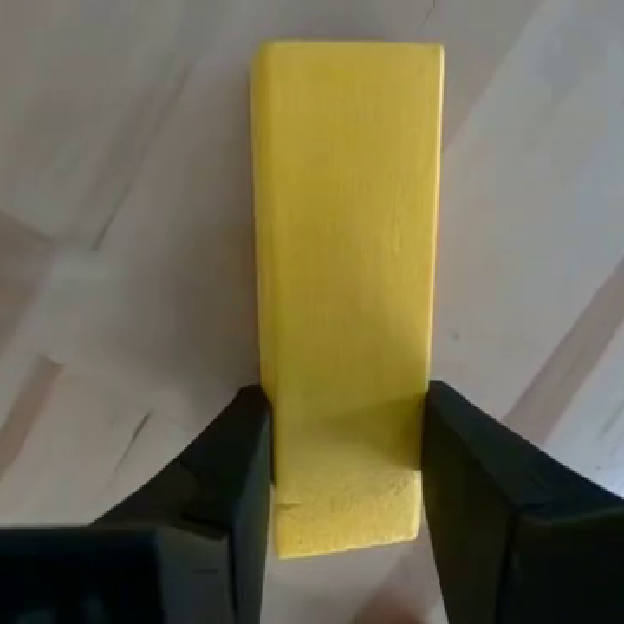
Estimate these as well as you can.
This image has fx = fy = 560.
**Question:** I'd like to know the width of the yellow bar.
1) 5 centimeters
2) 3 centimeters
**Answer:** 2)

**Question:** Give an estimate of the overall length of the yellow bar.
1) 4 centimeters
2) 3 centimeters
3) 9 centimeters
4) 6 centimeters
**Answer:** 3)

**Question:** camera to the yellow bar distance pls
1) 4 centimeters
2) 9 centimeters
**Answer:** 2)

